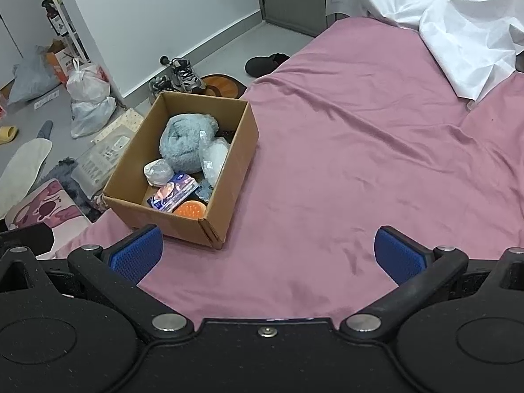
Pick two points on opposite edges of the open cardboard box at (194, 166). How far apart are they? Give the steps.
Real size ≈ 17.2 cm
Edges: (128, 144), (244, 183)
Apparent size = √((244 - 128)² + (183 - 144)²) = 122 px
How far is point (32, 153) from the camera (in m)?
1.303
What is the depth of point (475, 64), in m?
0.549
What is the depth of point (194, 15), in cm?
143.9
